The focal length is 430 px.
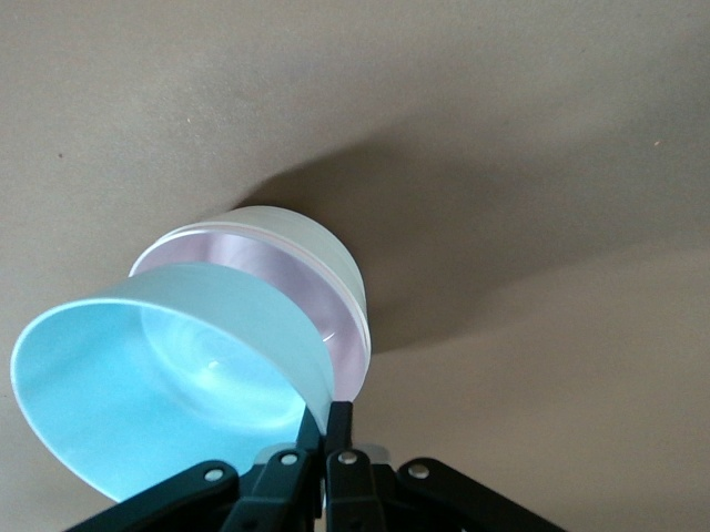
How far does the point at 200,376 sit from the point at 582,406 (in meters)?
0.212

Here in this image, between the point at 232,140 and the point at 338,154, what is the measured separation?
0.173 ft

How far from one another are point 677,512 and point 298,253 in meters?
0.302

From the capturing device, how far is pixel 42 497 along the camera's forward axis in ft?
1.437

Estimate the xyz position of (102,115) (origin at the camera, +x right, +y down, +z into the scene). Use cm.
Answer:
(-12.7, -7.6, 21.2)

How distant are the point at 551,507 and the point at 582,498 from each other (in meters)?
0.023

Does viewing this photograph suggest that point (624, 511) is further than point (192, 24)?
Yes

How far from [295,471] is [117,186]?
0.194m

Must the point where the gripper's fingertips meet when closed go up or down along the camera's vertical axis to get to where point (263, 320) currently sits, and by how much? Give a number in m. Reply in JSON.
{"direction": "up", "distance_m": 0.044}

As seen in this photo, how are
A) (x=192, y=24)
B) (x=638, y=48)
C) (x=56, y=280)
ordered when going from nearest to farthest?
(x=638, y=48) < (x=192, y=24) < (x=56, y=280)

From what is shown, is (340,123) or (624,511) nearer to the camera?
(340,123)

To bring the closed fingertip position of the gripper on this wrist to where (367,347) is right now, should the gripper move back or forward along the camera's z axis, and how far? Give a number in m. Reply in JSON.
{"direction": "forward", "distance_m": 0.031}

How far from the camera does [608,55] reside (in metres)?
0.159

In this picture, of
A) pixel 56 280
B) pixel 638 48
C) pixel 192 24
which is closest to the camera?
pixel 638 48

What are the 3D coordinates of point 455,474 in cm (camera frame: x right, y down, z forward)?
(2.5, 5.3, 10.8)

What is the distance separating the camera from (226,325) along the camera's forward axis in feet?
0.392

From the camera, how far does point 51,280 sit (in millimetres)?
280

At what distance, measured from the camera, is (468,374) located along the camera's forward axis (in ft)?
0.829

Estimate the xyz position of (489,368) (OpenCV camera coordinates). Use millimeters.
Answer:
(76, 58, 247)

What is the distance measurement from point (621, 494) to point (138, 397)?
0.301 meters

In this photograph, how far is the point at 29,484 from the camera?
42.9cm

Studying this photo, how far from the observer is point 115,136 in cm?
21.7

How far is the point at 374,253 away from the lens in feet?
0.731

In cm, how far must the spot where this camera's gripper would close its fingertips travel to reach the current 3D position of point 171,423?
6.7

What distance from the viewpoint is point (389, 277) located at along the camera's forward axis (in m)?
0.229

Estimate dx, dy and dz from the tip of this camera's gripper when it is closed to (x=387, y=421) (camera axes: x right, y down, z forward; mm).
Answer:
(31, 44, 124)
